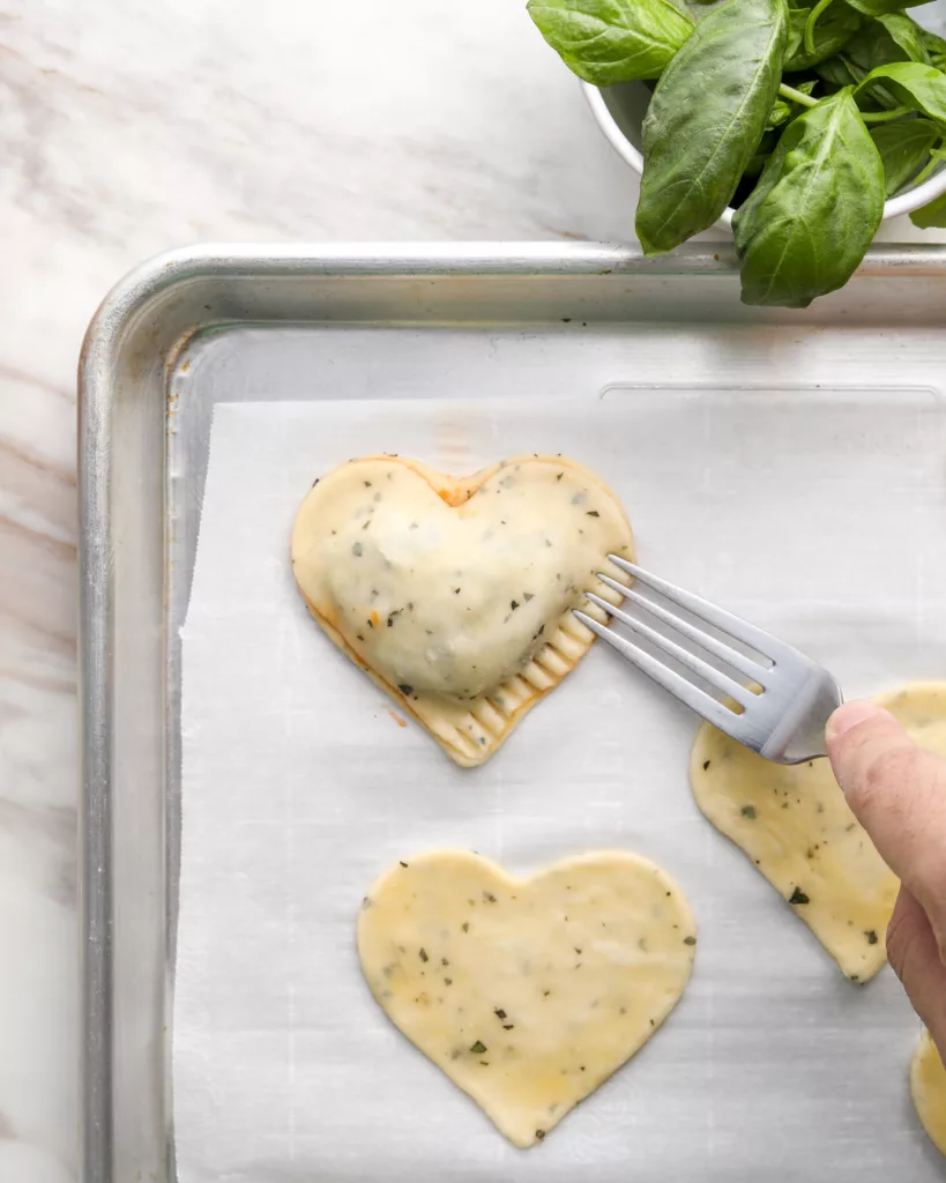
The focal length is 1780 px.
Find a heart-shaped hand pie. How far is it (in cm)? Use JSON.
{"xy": [527, 974], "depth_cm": 43.7}
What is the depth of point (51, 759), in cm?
46.4
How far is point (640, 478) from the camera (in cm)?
44.3
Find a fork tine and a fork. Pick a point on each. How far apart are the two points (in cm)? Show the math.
Fork tine: at (707, 611), depth ≈ 43.5 cm
Fork: at (773, 678), depth ≈ 43.1 cm
Offset across the image ≈ 2.2 cm
Depth offset = 43.5 - 43.1 = 0.4 cm
Straight-line distance = √(offset across the image² + depth offset²) = √(2.2² + 0.4²) = 2.2 cm
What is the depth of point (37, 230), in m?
0.47
